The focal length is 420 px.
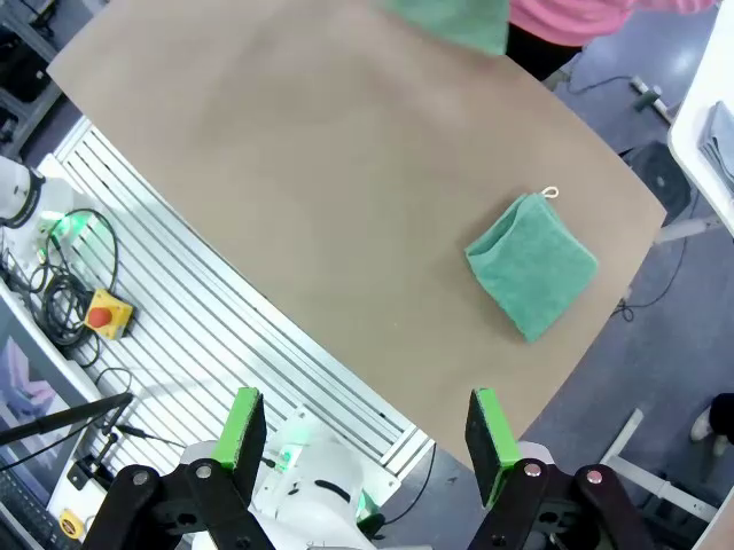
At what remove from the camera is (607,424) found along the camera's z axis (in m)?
1.488

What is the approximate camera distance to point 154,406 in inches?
28.38

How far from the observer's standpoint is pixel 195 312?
2.415 feet

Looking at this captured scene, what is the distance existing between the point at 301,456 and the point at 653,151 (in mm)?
1393

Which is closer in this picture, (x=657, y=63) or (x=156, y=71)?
(x=156, y=71)

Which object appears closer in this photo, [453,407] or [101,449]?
[453,407]

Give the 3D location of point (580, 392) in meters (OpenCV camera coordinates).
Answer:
(0.860, 0.444, 1.496)

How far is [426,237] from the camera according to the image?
0.622 m

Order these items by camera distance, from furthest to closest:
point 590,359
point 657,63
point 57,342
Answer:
point 657,63, point 590,359, point 57,342

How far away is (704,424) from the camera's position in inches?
56.01

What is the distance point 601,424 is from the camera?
4.878 ft

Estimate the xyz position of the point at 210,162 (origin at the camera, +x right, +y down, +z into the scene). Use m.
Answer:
(-0.257, -0.196, 0.620)

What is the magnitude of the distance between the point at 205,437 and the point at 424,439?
41.8 cm

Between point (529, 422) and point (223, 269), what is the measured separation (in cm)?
59.9

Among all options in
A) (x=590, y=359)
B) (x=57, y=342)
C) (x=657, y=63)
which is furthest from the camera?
(x=657, y=63)

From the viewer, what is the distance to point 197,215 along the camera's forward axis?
2.007ft

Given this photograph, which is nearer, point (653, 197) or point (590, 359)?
point (653, 197)

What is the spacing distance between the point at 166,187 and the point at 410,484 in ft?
4.370

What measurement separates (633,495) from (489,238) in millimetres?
1668

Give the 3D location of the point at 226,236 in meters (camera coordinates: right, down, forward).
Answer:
(-0.219, -0.072, 0.611)

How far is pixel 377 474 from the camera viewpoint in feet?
2.342

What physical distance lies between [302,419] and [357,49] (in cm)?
66.6

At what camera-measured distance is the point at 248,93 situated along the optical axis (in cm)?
63.1
